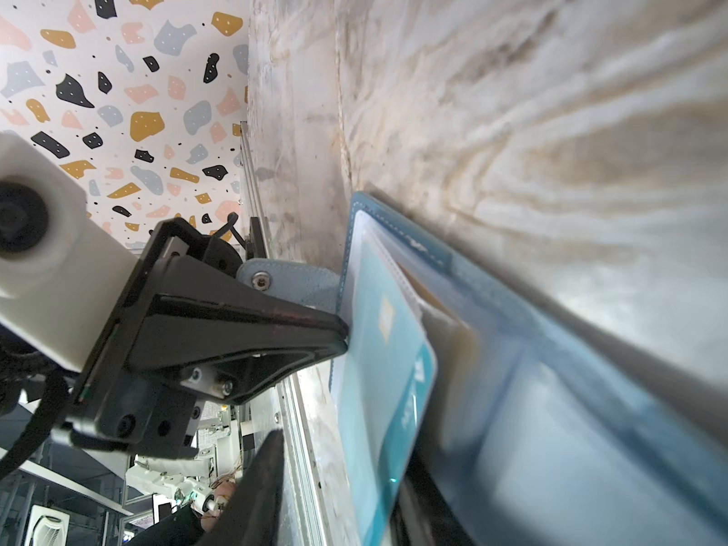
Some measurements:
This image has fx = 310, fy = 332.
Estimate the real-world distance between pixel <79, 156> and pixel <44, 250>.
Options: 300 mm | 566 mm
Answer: 566 mm
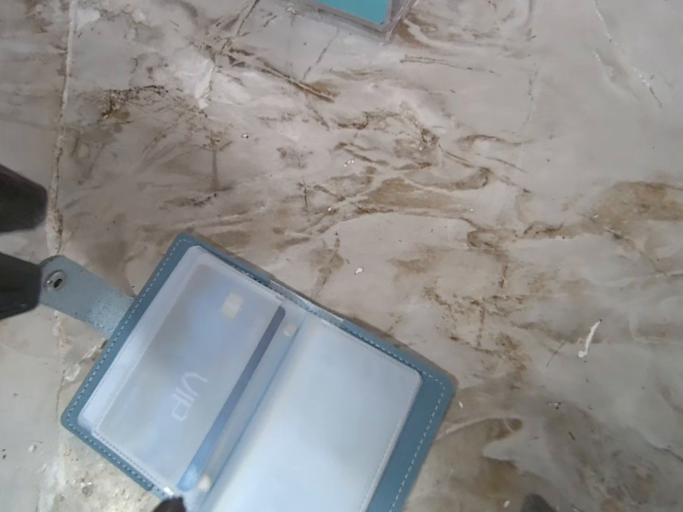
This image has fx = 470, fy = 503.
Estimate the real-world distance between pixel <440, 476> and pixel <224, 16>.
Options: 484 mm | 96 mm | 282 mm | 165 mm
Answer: 282 mm
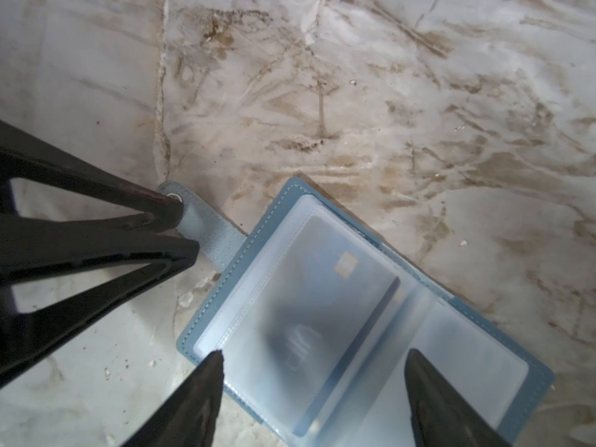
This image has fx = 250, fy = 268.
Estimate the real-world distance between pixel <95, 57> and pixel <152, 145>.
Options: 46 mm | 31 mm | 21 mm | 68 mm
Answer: 68 mm
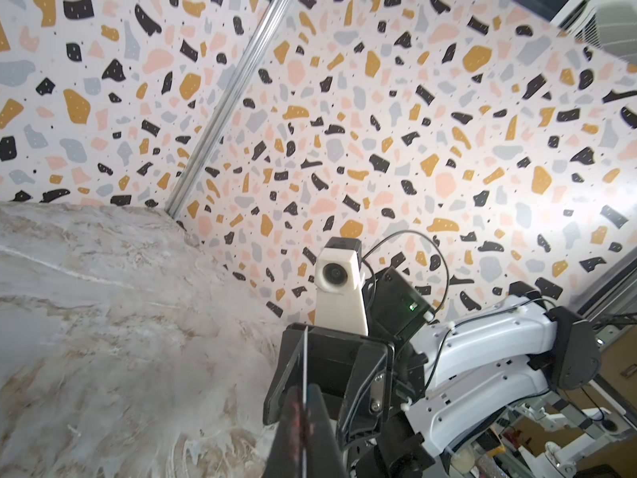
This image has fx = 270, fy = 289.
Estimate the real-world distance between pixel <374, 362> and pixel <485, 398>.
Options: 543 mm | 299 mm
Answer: 299 mm
